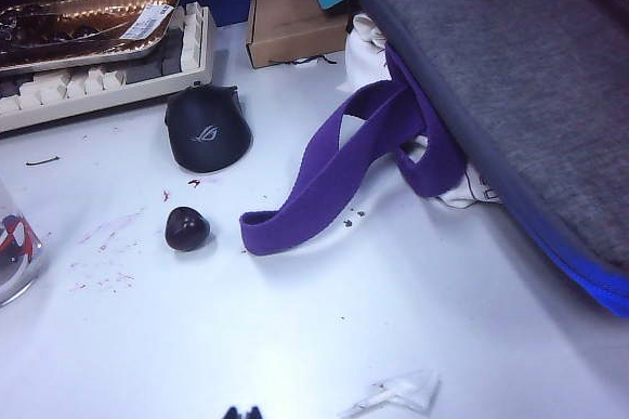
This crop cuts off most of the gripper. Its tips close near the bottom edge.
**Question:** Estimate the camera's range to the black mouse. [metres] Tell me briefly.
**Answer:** About 0.397 m.

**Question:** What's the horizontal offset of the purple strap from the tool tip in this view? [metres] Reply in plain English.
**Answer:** 0.034 m to the right to line up with the purple strap.

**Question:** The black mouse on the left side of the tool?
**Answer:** Yep

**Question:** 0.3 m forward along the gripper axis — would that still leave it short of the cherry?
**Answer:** Nope

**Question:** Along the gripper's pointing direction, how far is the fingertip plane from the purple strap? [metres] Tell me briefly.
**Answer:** 0.203 m along the approach axis.

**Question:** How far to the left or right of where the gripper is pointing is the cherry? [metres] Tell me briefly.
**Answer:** It's 0.060 m to the left.

